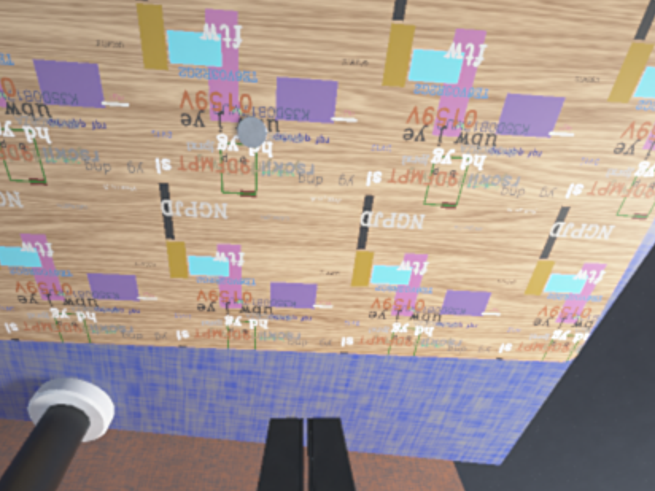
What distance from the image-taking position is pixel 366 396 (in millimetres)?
463

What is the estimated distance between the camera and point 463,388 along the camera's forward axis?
0.469 metres

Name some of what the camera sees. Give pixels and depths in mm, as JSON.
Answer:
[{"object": "coin", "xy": [251, 132], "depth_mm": 325}]

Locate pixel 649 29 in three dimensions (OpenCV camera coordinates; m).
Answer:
(0.230, -0.151, 0.325)

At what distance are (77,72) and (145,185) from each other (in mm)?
91

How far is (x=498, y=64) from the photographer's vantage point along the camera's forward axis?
0.325 meters

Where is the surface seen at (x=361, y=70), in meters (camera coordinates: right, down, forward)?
(0.024, -0.127, 0.317)

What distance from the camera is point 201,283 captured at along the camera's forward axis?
0.379 meters

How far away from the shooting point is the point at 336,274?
1.271 ft

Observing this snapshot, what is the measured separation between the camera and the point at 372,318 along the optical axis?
413 mm

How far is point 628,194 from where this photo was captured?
379mm

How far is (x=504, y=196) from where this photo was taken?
369 mm

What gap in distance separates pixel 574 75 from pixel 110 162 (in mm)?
373

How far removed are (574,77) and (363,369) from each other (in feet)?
1.075
